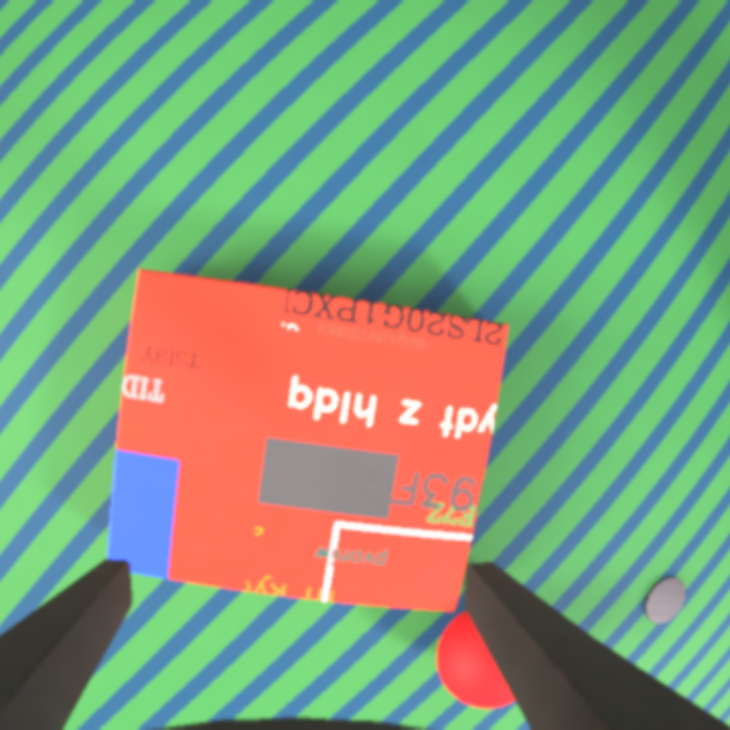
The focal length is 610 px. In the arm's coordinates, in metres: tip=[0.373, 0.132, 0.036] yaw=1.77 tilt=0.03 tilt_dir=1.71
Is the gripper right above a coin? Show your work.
Coin: pixel (664, 599)
Going straight down, the gripper lands at: (295, 536)
Error right in the image ≈ 0.160 m
Error up in the image ≈ -0.046 m
Image right, in the arm's axes = (cos(yaw), sin(yaw)) = (cos(1.77), sin(1.77)) = (-0.198, 0.980)
Image up, in the arm's axes = (-sin(yaw), cos(yaw)) = (-0.980, -0.198)
Move = error right × image right + error up × image up = 0.160 × (-0.198, 0.980) + (-0.046) × (-0.980, -0.198) = (0.013, 0.166) m
Goal = tip + move = (0.373, 0.132) + (0.013, 0.166) = (0.386, 0.298) m
Length of the move = √(0.013² + 0.166²) = 0.167 m
Lined up (within 0.02 m)? 0.167 ≥ 0.02, so no
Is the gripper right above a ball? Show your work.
Ball: pixel (469, 666)
Going straight down, the gripper lands at: (295, 536)
Error right in the image ≈ 0.059 m
Error up in the image ≈ -0.046 m
Image right, in the arm's axes = (cos(yaw), sin(yaw)) = (cos(1.77), sin(1.77)) = (-0.198, 0.980)
Image up, in the arm's axes = (-sin(yaw), cos(yaw)) = (-0.980, -0.198)
Move = error right × image right + error up × image up = 0.059 × (-0.198, 0.980) + (-0.046) × (-0.980, -0.198) = (0.033, 0.067) m
Goal = tip + move = (0.373, 0.132) + (0.033, 0.067) = (0.406, 0.199) m
Length of the move = √(0.033² + 0.067²) = 0.075 m
Lined up (within 0.02 m)? 0.075 ≥ 0.02, so no
